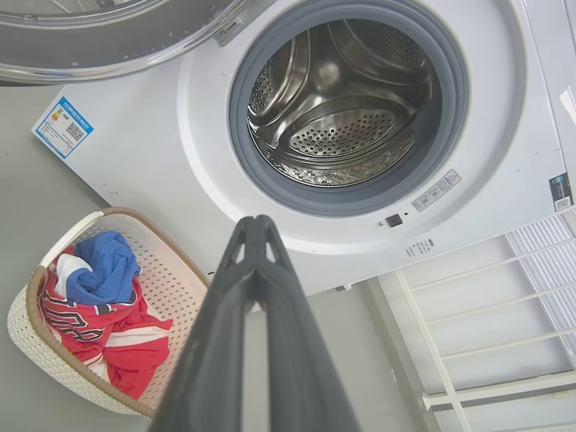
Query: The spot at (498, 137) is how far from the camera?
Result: About 44.1 centimetres.
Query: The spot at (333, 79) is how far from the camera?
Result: About 76.0 centimetres.
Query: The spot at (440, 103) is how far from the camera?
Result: About 43.2 centimetres.
